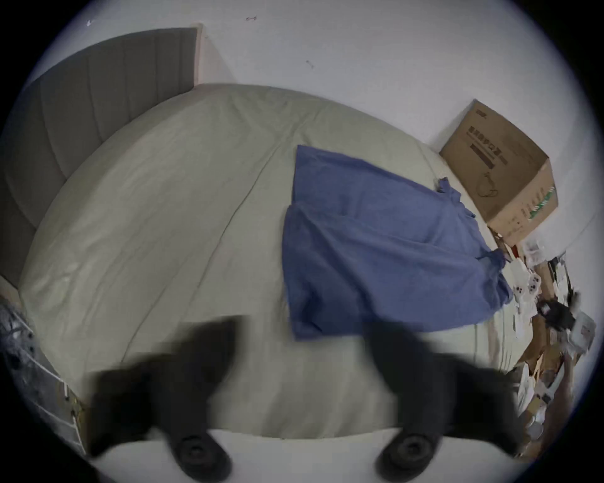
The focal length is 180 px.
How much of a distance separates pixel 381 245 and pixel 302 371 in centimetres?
19.9

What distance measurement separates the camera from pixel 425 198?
0.381 metres

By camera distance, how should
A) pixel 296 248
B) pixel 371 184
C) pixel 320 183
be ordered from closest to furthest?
pixel 296 248, pixel 320 183, pixel 371 184

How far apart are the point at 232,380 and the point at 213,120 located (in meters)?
0.511

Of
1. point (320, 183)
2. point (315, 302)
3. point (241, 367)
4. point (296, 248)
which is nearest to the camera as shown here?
point (241, 367)

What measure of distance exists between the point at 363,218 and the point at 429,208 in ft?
0.774

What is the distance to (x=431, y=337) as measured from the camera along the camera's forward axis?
186mm

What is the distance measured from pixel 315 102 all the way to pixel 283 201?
25.59 inches

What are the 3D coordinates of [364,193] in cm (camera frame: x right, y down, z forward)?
(11.3, -9.0, 30.8)

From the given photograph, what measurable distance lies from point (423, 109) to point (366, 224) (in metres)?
0.991

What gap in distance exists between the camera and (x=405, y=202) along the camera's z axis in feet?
1.102

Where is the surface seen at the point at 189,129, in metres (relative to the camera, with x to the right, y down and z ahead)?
(-0.262, -0.264, 0.308)

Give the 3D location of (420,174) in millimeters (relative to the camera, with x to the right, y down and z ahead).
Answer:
(379, -218, 465)

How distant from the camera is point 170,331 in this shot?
13.0cm

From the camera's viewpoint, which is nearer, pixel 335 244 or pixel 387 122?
pixel 335 244

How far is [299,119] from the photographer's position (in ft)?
1.440

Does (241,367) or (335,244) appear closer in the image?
(241,367)

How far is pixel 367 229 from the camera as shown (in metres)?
0.260

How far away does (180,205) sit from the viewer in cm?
20.4

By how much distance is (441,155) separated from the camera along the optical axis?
0.826 m

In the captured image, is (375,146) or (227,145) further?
(375,146)

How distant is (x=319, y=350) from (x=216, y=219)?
0.191m

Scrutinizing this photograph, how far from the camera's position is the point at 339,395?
13.5 cm
